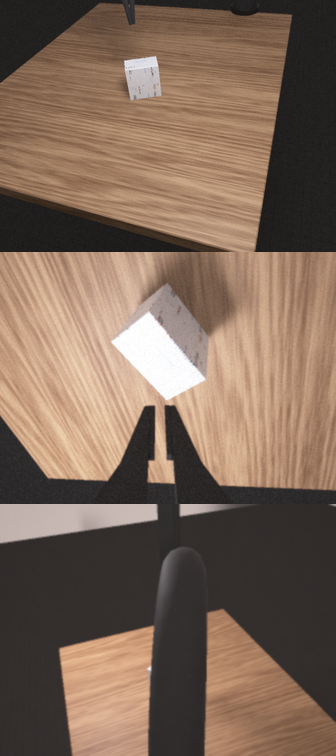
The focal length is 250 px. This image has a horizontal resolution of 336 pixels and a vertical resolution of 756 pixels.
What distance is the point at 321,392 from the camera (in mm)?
295

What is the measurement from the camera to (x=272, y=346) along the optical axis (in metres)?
0.271

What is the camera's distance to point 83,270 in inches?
10.08

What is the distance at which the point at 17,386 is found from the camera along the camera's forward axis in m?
0.372

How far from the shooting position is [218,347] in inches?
11.11

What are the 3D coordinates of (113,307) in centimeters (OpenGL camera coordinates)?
(-6.0, 7.8, -27.5)

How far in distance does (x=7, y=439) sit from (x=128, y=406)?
6.663 feet

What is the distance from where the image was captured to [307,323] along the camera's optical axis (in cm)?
25.2

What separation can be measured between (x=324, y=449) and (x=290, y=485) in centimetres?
9.3

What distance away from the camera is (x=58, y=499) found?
2361mm

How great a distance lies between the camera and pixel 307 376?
0.285m

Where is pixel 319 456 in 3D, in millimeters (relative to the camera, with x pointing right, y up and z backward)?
(211, -110, -353)

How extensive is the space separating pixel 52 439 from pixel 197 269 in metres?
0.371

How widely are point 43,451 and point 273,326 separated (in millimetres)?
443

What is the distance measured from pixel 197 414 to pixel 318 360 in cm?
15.7

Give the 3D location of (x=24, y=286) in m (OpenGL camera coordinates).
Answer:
(-0.162, 0.104, -0.276)

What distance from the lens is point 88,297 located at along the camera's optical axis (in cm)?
27.2

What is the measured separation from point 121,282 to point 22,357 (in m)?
0.186
